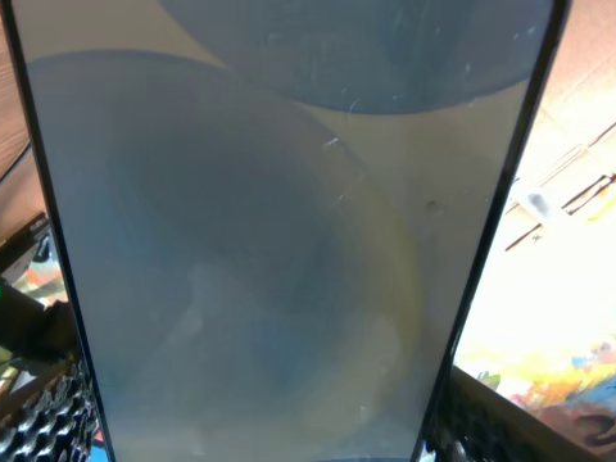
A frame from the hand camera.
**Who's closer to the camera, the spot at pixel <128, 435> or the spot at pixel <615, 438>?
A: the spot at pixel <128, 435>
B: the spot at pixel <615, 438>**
A

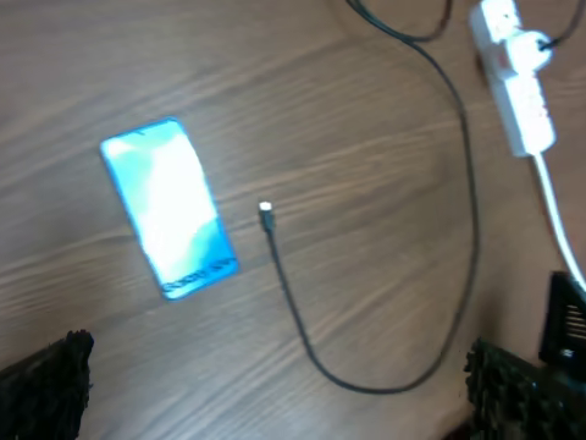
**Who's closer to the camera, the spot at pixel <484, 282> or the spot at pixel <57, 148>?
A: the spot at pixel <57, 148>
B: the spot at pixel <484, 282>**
A

